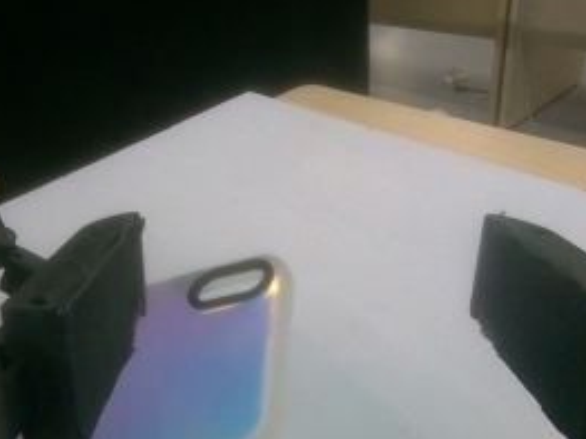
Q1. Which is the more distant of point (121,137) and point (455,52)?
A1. The more distant is point (455,52).

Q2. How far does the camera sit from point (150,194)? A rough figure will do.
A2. Estimated at 43 cm.

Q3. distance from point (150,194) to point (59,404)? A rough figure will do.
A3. Around 38 cm.

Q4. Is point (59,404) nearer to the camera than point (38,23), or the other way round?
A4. Should be point (59,404).

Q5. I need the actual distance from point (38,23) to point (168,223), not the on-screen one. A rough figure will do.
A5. Around 60 cm, point to point.

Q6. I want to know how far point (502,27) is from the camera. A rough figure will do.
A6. Point (502,27) sits about 155 cm away.

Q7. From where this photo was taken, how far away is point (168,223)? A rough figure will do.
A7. Roughly 39 cm.

